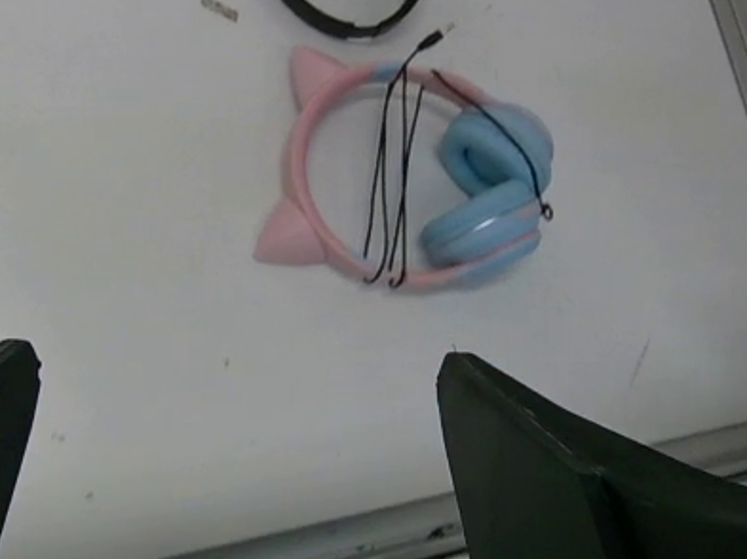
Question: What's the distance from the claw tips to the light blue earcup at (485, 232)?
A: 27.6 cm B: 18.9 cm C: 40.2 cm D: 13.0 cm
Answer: C: 40.2 cm

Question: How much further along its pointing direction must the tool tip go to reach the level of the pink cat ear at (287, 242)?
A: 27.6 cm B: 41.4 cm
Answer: A: 27.6 cm

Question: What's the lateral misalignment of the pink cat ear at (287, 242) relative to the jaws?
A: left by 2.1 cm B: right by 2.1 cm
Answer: B: right by 2.1 cm

